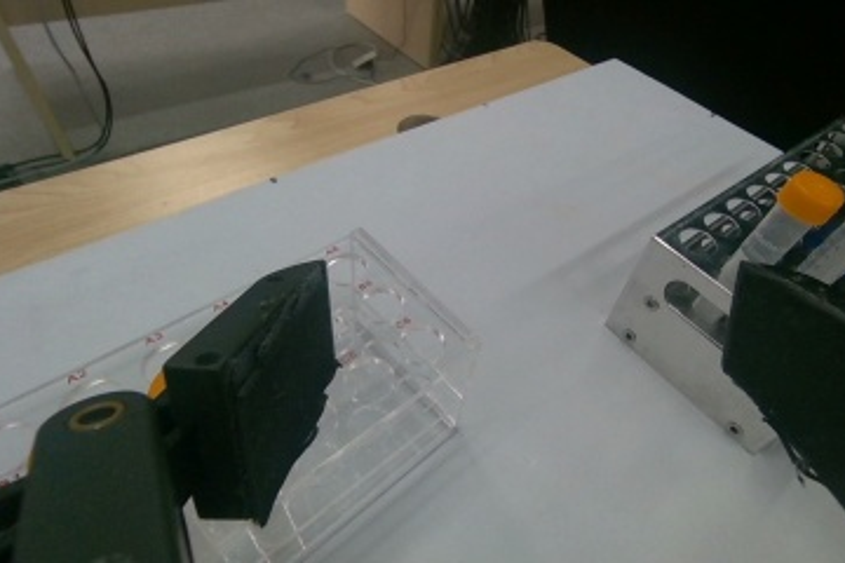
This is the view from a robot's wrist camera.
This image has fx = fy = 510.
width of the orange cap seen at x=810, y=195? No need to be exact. It's about 2 centimeters across.
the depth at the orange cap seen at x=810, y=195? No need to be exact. Its depth is about 20 centimeters.
